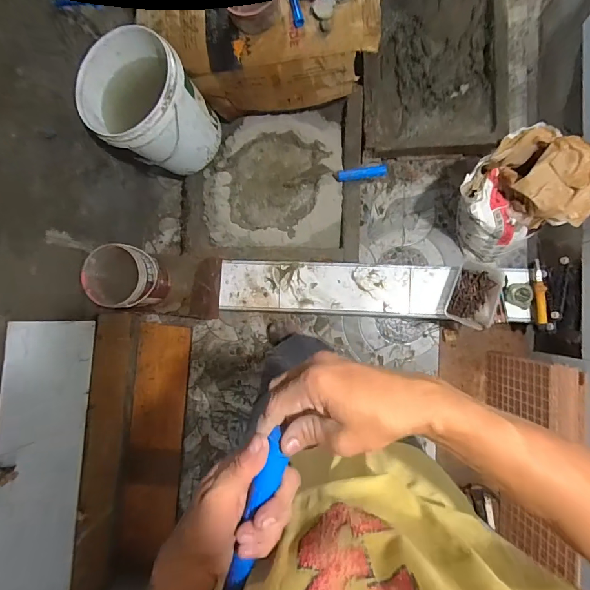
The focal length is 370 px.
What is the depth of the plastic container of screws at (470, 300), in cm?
106.8
